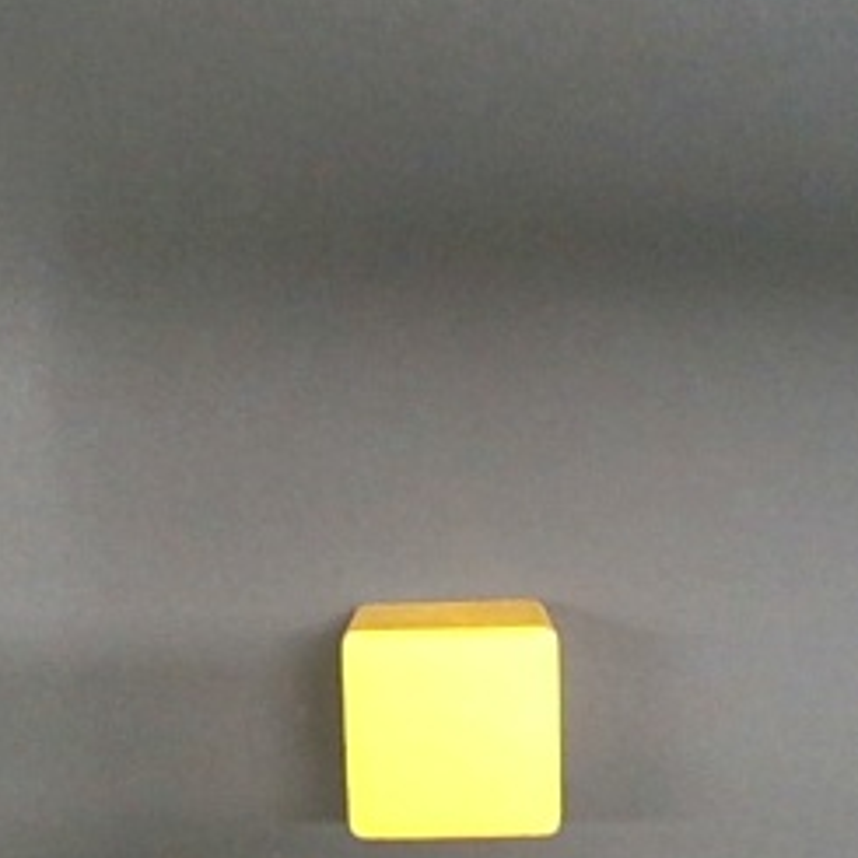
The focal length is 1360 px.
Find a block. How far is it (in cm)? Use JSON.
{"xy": [446, 681], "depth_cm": 31.1}
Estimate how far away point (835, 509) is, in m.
0.355
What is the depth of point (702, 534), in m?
0.358
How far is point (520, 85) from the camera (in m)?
0.350
